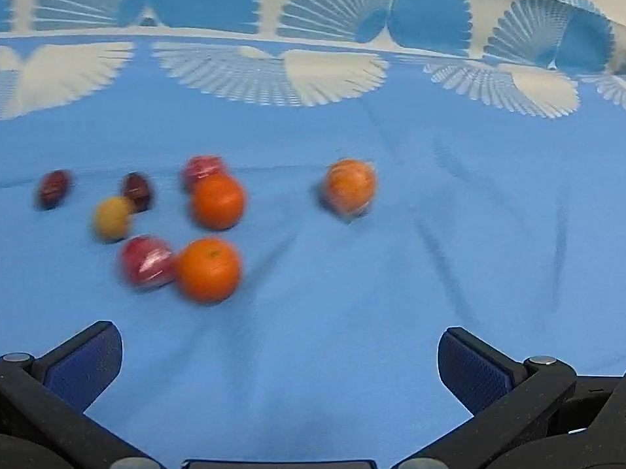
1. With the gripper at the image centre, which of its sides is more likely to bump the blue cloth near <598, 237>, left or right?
Right.
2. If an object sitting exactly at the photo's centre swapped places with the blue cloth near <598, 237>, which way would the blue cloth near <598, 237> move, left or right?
Left.
